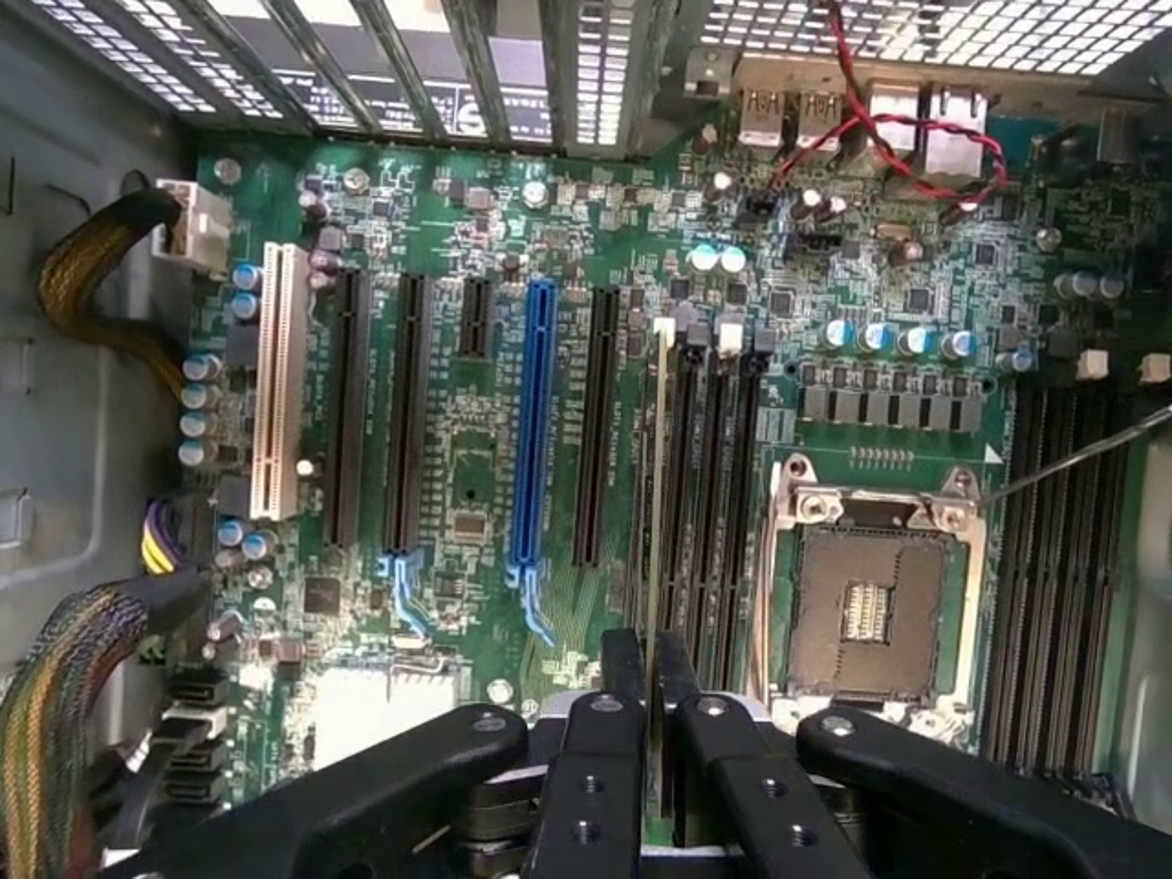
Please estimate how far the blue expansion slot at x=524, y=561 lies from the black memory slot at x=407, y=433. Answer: about 5.5 cm
